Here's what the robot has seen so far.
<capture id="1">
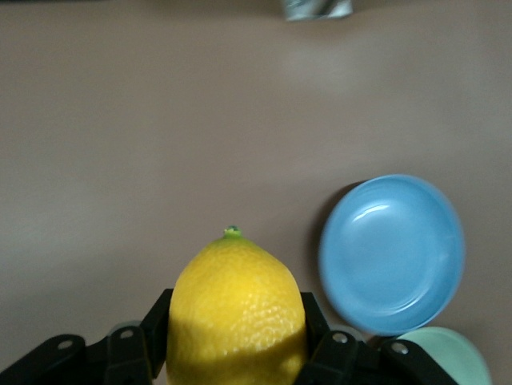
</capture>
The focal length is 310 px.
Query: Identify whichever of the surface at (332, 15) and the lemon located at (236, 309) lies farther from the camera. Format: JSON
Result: {"value": "surface at (332, 15)"}
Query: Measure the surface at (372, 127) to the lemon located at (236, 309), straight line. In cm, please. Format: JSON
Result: {"value_cm": 37}
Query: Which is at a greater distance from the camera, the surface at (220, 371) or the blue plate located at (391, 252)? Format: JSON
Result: {"value": "blue plate located at (391, 252)"}
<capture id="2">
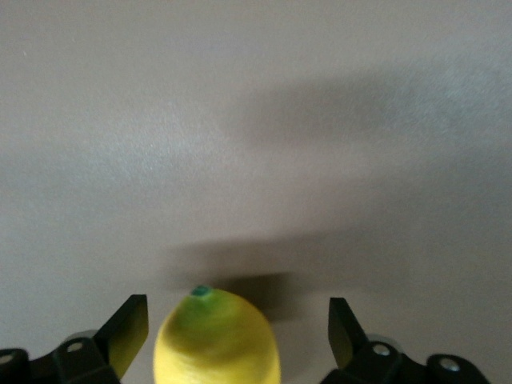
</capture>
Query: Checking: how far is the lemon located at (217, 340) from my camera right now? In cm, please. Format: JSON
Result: {"value_cm": 12}
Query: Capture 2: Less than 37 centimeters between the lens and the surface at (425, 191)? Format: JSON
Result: {"value": true}
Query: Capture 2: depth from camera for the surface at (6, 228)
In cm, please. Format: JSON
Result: {"value_cm": 18}
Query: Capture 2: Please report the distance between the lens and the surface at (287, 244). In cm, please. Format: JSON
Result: {"value_cm": 17}
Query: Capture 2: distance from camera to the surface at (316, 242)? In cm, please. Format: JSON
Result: {"value_cm": 17}
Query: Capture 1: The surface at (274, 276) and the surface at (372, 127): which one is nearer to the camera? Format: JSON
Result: {"value": "surface at (274, 276)"}
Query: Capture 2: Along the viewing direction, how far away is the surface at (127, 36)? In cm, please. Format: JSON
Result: {"value_cm": 16}
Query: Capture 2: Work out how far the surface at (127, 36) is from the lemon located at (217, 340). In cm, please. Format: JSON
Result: {"value_cm": 15}
